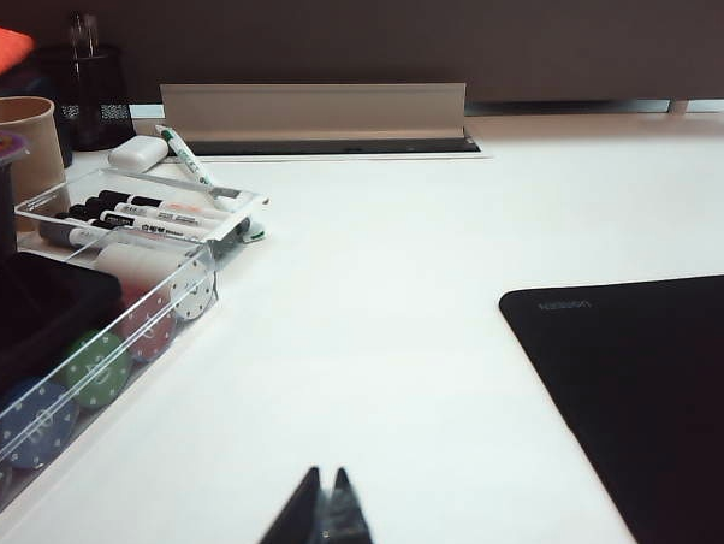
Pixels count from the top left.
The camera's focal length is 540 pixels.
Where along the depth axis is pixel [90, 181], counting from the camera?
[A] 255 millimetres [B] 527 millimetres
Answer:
[B] 527 millimetres
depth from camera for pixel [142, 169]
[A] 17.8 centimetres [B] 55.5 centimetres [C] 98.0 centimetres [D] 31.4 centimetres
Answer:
[B] 55.5 centimetres
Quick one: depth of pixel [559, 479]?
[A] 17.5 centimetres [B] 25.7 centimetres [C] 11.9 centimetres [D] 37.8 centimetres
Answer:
[B] 25.7 centimetres
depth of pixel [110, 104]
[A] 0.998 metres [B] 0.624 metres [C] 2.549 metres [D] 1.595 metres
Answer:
[B] 0.624 metres
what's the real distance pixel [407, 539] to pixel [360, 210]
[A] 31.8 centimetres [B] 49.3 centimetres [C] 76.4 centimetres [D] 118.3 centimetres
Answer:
[A] 31.8 centimetres
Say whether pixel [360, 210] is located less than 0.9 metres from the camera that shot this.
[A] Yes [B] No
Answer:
[A] Yes
